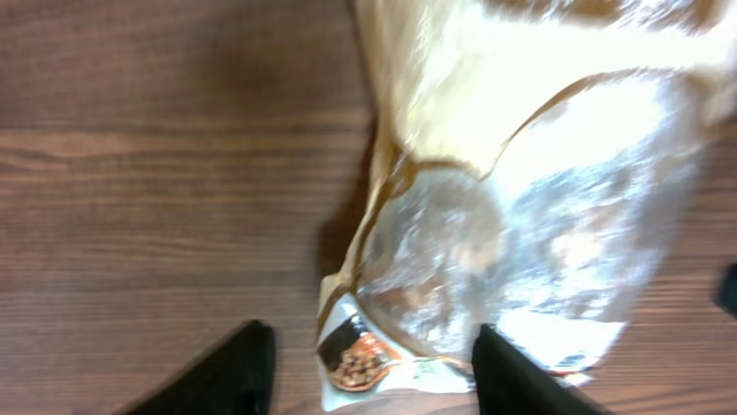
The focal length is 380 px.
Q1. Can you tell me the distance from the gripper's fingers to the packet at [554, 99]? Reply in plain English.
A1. The gap between the jaw tips and the packet at [554, 99] is about 4.1 in.

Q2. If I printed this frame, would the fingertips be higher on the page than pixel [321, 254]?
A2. No.

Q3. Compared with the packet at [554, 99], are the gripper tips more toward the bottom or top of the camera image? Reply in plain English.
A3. The gripper tips are nearer the bottom of the camera image than the packet at [554, 99].

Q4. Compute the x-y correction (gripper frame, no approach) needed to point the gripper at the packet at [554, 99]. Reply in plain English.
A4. Aligning the claw with the packet at [554, 99] in the tool frame takes 2.6 in to the right and 1.9 in up.

